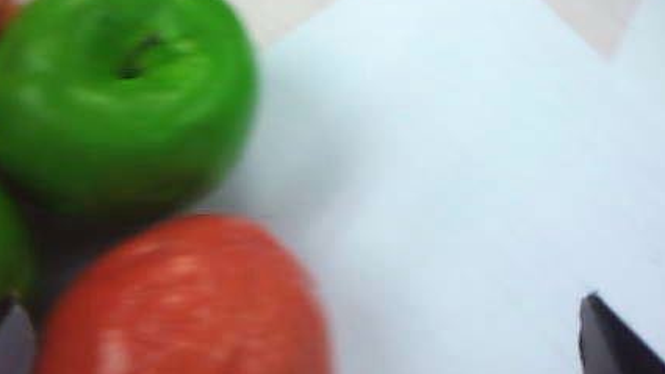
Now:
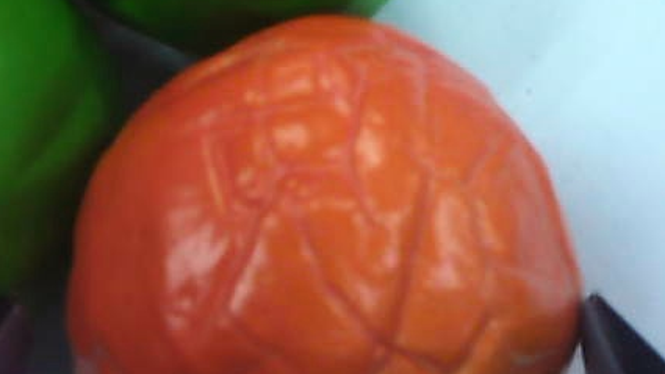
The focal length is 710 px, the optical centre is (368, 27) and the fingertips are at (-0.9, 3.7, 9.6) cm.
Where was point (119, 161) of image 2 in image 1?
[63, 313]
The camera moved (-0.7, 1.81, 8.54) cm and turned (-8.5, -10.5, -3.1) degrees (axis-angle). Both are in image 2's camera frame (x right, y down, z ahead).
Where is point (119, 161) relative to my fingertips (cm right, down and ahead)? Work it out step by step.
Match in image 1: (63, 313)
Lens distortion: small
With the camera's turn undone = (63, 313) rotated by (8.5, 10.5, 3.1) degrees = (206, 172)
Parallax in x = 206 - 119 = 87 px
Pixels from centre = 206 - 368 = -162 px
Depth = (focal length * move right - pixels from centre * move ahead) / parallax = (710 * (-0.7) - (-162) * 8.54) / 87 = (-497 - (-1383.48)) / 87 = 886.48 / 87 = 10.2 cm
Right of the camera = (x - centre x) * depth / focal length = (119 - 368) * 10.2 / 710 = -3.6 cm
Down from the camera = (y - centre y) * depth / focal length = (161 - 27) * 10.2 / 710 = 1.9 cm
From the fingertips = (right, down, depth) - fingertips = (-3.6, 1.9, 10.2) - (-0.9, 3.7, 9.6) = (-2.7, -1.8, 0.6) cm
Between the fingers? maybe
